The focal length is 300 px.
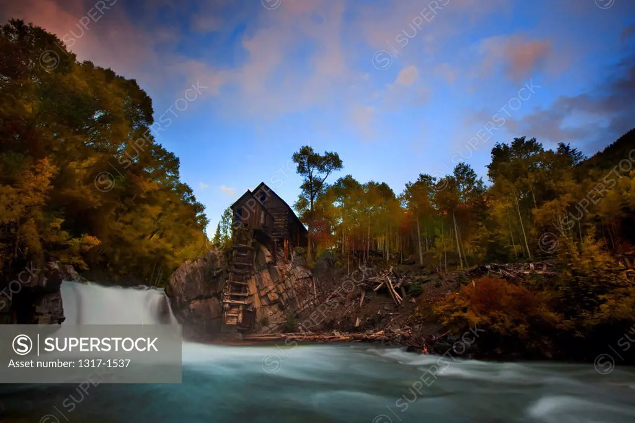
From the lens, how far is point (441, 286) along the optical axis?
72.0 feet

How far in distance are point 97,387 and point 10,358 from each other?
22.5 ft

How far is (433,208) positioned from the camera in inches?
1271

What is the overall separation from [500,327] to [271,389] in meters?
9.03

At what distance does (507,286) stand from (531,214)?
19012 millimetres

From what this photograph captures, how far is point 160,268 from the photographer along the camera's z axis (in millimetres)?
26906

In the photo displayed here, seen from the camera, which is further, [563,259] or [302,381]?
[563,259]

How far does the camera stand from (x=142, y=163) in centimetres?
2361

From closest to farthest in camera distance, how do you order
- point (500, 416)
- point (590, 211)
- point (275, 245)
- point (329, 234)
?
1. point (500, 416)
2. point (590, 211)
3. point (275, 245)
4. point (329, 234)

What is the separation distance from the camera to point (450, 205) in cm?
3041

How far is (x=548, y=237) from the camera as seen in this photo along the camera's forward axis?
2408 centimetres

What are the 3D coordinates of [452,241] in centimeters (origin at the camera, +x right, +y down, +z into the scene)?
(1593, 355, 3588)

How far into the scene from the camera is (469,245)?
112 feet

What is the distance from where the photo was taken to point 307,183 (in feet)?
132

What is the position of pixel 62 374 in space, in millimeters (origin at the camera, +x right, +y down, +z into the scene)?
(-8347, 5345, 9938)

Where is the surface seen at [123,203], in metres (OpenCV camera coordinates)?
(-14.15, -0.56, 22.11)

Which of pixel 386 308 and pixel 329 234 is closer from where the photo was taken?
pixel 386 308

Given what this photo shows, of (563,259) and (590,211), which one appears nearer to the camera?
(563,259)

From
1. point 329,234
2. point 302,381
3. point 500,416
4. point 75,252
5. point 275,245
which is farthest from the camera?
point 329,234

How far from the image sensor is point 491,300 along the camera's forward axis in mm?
12562

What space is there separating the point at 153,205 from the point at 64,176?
8.17 m

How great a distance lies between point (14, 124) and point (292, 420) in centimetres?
1570

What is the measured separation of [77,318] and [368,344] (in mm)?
15781
